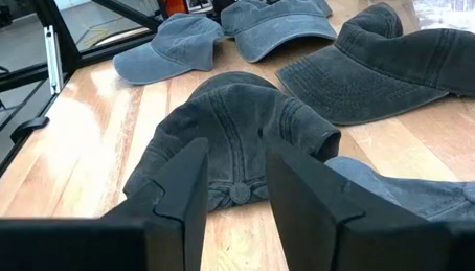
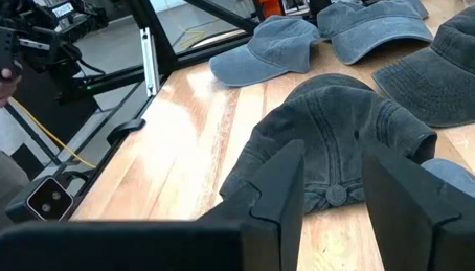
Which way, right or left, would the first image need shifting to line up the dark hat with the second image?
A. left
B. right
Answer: B
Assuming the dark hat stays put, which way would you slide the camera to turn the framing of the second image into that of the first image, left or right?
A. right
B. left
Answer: A
